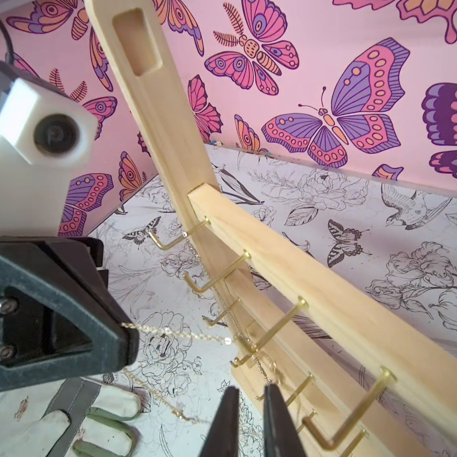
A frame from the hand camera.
[request] Looking at the image, is the light wooden stand at (420,374) situated on the gripper's left or right?
[reply] My answer: right.
[request] In the wrist image, what vertical offset does the light wooden stand at (420,374) have from the end effector's pointing axis?
[reply] Just 0.014 meters up.
